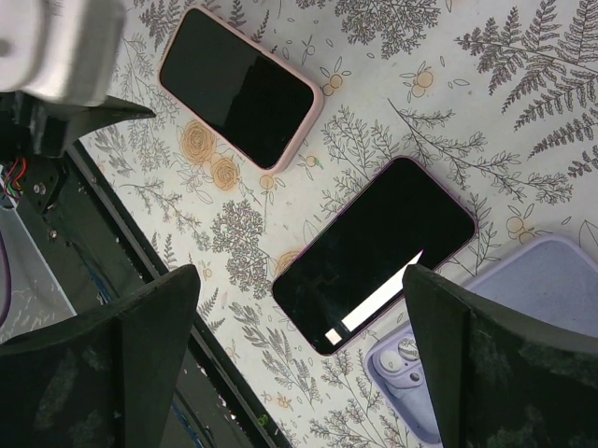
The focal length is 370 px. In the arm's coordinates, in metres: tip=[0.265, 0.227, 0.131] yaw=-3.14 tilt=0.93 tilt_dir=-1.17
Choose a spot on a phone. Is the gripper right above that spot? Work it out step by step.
Phone: pixel (404, 221)
Spot straight below the gripper: (375, 250)
Gap right in the image ~ 0.020 m
Gap up in the image ~ 0.020 m
Image right, in the arm's axes = (cos(yaw), sin(yaw)) = (cos(-3.14), sin(-3.14)) = (-1.000, -0.002)
Image up, in the arm's axes = (-sin(yaw), cos(yaw)) = (0.002, -1.000)
Move = gap right * image right + gap up * image up = 0.020 * (-1.000, -0.002) + 0.020 * (0.002, -1.000) = (-0.020, -0.020) m
Target = tip + move = (0.265, 0.227) + (-0.020, -0.020) = (0.245, 0.207) m
Length of the move = sqrt((-0.020)**2 + (-0.020)**2) = 0.028 m
Lined up (within 0.02 m)? 0.028 >= 0.02, so no
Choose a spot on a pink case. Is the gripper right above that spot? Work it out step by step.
Pink case: pixel (310, 119)
Spot straight below the gripper: (375, 250)
Gap right in the image ~ -0.046 m
Gap up in the image ~ 0.094 m
Image right, in the arm's axes = (cos(yaw), sin(yaw)) = (cos(-3.14), sin(-3.14)) = (-1.000, -0.002)
Image up, in the arm's axes = (-sin(yaw), cos(yaw)) = (0.002, -1.000)
Move = gap right * image right + gap up * image up = -0.046 * (-1.000, -0.002) + 0.094 * (0.002, -1.000) = (0.046, -0.094) m
Target = tip + move = (0.265, 0.227) + (0.046, -0.094) = (0.311, 0.133) m
Length of the move = sqrt(0.046**2 + (-0.094)**2) = 0.105 m
Lined up (within 0.02 m)? 0.105 >= 0.02, so no
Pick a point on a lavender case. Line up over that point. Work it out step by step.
Lavender case: pixel (547, 280)
Spot straight below the gripper: (375, 250)
Gap right in the image ~ 0.100 m
Gap up in the image ~ -0.013 m
Image right, in the arm's axes = (cos(yaw), sin(yaw)) = (cos(-3.14), sin(-3.14)) = (-1.000, -0.002)
Image up, in the arm's axes = (-sin(yaw), cos(yaw)) = (0.002, -1.000)
Move = gap right * image right + gap up * image up = 0.100 * (-1.000, -0.002) + (-0.013) * (0.002, -1.000) = (-0.100, 0.013) m
Target = tip + move = (0.265, 0.227) + (-0.100, 0.013) = (0.165, 0.240) m
Length of the move = sqrt((-0.100)**2 + 0.013**2) = 0.101 m
Already lined up (within 0.02 m)? 0.101 >= 0.02, so no
